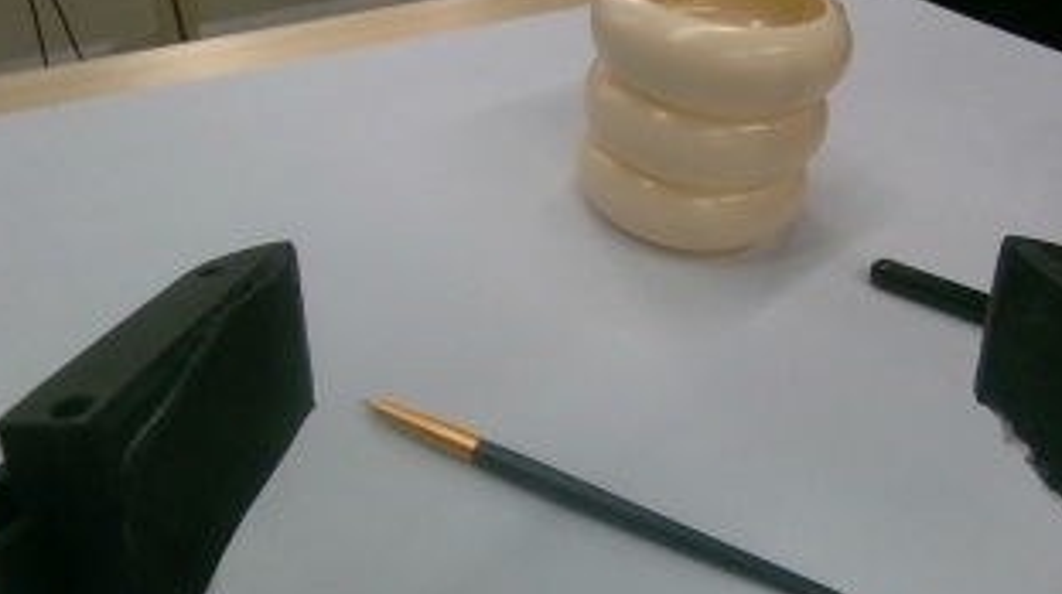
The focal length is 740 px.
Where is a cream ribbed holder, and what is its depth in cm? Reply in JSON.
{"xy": [722, 39], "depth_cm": 25.6}
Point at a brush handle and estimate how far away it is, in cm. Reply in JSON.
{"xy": [524, 469], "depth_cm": 21.6}
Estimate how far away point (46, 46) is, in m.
1.287
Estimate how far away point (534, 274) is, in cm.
29.5
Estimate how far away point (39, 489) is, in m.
0.057
